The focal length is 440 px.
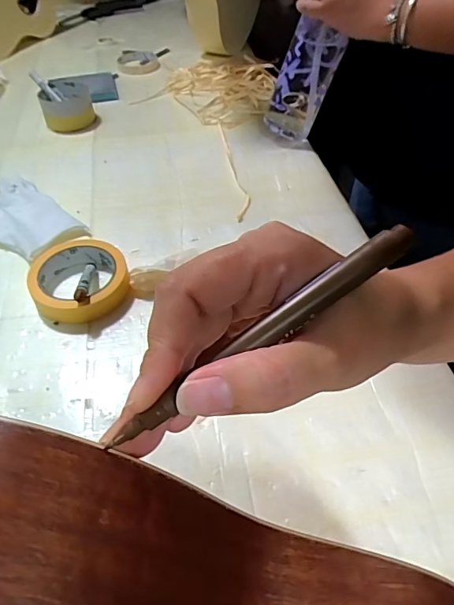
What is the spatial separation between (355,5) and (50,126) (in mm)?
479

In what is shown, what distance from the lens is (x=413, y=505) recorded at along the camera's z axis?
325 mm

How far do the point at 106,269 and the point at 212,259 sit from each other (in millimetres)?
376

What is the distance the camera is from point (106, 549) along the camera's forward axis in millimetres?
132

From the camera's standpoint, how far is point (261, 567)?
167mm

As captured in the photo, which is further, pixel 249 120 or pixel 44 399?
pixel 249 120

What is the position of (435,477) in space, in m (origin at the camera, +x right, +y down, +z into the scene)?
(0.158, 0.133, 0.336)

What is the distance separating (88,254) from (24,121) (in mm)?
414

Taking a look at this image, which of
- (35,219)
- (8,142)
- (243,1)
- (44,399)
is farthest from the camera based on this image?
(243,1)

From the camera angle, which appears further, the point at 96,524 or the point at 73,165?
the point at 73,165

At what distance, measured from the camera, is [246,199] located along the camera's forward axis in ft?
1.901

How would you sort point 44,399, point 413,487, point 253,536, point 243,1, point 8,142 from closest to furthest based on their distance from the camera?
point 253,536 < point 413,487 < point 44,399 < point 8,142 < point 243,1

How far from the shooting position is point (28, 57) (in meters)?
0.932

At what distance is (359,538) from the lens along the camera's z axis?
314 mm

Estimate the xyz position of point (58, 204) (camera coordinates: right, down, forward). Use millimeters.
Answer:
(-214, -125, 562)

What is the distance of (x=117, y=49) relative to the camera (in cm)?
97.9

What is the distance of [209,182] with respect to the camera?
60.6cm

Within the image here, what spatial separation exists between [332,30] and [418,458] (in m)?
0.534

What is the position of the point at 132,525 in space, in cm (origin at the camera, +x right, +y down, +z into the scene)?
(-3.0, 7.0, 14.0)

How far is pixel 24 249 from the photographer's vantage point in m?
0.508

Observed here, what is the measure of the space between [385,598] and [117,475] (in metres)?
0.109

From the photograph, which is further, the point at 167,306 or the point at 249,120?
the point at 249,120

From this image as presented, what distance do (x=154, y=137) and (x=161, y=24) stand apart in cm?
62.0
